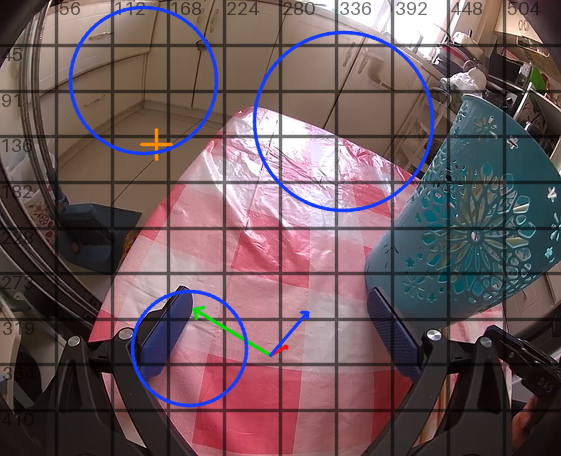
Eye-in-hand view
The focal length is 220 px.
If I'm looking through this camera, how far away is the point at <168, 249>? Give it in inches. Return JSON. {"value_in": 5.0}
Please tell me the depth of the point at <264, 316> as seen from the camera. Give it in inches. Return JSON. {"value_in": 4.8}
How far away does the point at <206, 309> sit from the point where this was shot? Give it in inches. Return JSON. {"value_in": 4.4}
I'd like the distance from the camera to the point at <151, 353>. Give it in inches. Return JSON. {"value_in": 2.4}
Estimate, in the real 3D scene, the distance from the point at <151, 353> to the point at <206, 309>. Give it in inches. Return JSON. {"value_in": 2.0}
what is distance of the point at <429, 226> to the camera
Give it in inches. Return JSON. {"value_in": 4.2}
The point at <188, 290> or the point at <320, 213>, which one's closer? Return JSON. {"value": "point at <188, 290>"}
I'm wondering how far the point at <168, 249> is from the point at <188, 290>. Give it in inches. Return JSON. {"value_in": 1.4}
